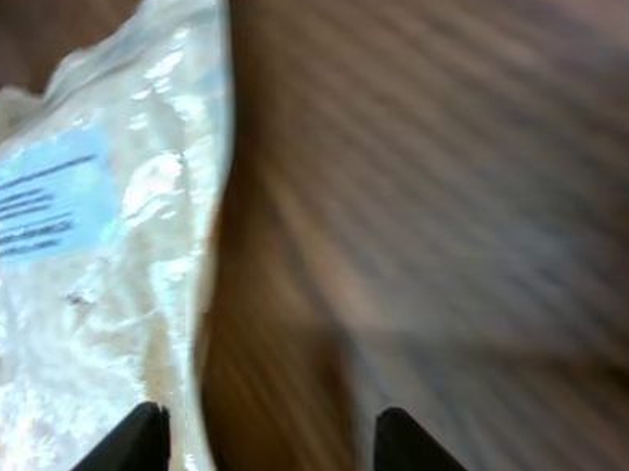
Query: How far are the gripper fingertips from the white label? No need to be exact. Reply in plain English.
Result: It measures 10 cm.
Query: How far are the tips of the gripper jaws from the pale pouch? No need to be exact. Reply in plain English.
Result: Around 9 cm, I'd say.
